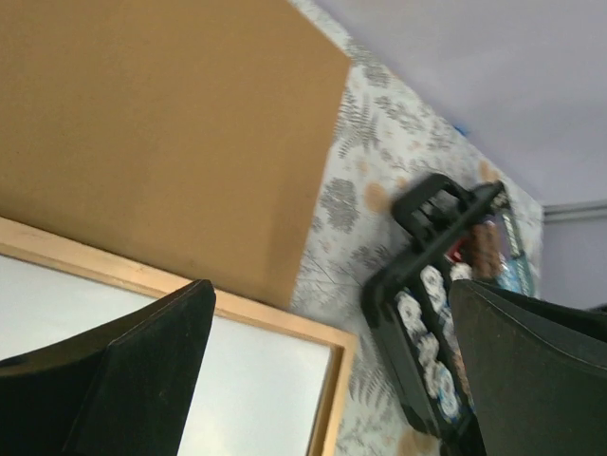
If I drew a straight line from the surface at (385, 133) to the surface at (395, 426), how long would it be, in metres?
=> ~0.365 metres
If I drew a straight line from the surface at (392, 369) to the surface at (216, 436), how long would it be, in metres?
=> ~0.212 metres
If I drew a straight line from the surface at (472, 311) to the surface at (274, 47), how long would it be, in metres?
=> ~0.371 metres
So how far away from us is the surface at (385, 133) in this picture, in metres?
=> ~0.522 metres
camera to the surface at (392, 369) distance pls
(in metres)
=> ~0.464 metres
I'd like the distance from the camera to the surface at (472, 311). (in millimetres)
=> ~121 millimetres
